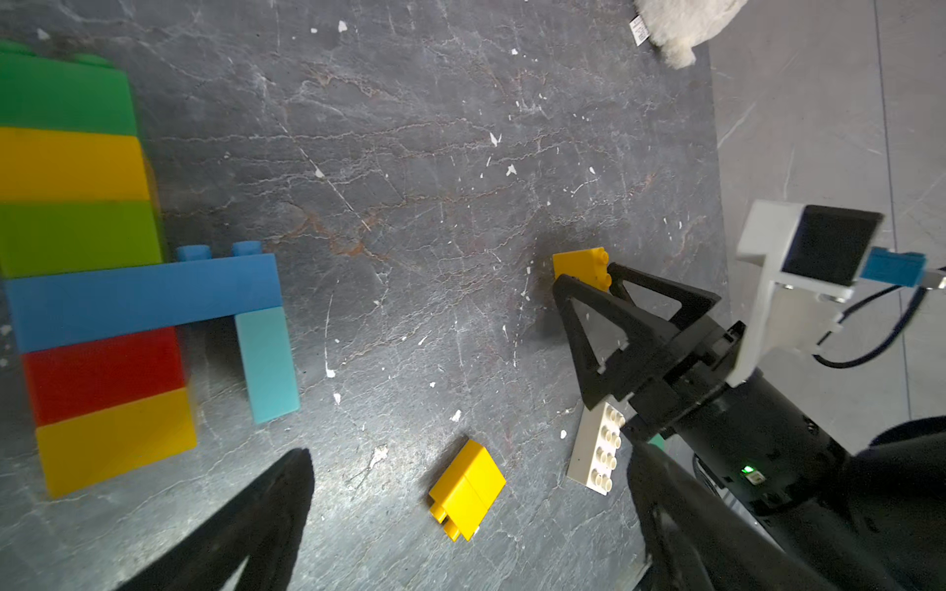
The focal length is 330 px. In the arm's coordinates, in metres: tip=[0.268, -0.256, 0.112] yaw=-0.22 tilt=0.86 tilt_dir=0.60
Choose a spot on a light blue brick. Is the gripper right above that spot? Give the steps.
Light blue brick: pixel (265, 363)
Where the gripper would land: (355, 406)
Gap right in the picture ~ -0.046 m
Gap up in the picture ~ 0.026 m
Picture right, in the arm's axes = (cos(yaw), sin(yaw)) = (cos(-0.22), sin(-0.22)) = (0.976, -0.218)
Picture up, in the arm's axes = (-sin(yaw), cos(yaw)) = (0.218, 0.976)
Move = gap right * picture right + gap up * picture up = -0.046 * (0.976, -0.218) + 0.026 * (0.218, 0.976) = (-0.039, 0.035) m
Goal = tip + move = (0.268, -0.256) + (-0.039, 0.035) = (0.229, -0.221) m
Length of the move = sqrt((-0.039)**2 + 0.035**2) = 0.052 m
Lined up (within 0.02 m)? 0.052 >= 0.02, so no
